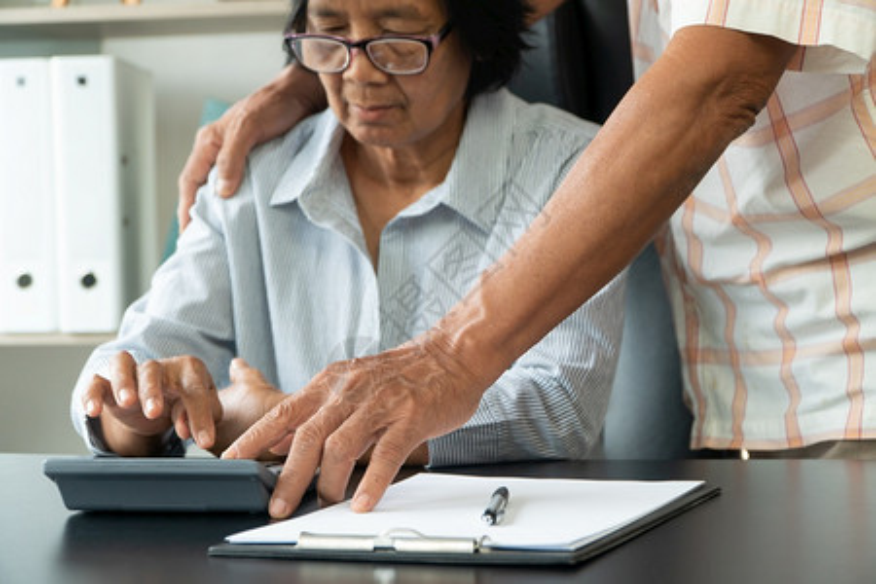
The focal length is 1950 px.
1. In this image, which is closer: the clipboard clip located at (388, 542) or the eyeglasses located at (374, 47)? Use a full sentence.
Looking at the clipboard clip located at (388, 542) and the eyeglasses located at (374, 47), what sits nearer the lens is the clipboard clip.
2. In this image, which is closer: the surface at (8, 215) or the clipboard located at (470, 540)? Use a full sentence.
Looking at the surface at (8, 215) and the clipboard located at (470, 540), what sits nearer the lens is the clipboard located at (470, 540).
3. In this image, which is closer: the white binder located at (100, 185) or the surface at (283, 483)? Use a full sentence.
Looking at the white binder located at (100, 185) and the surface at (283, 483), what sits nearer the lens is the surface at (283, 483).
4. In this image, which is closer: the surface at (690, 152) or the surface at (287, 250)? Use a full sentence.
Looking at the surface at (690, 152) and the surface at (287, 250), what sits nearer the lens is the surface at (690, 152).
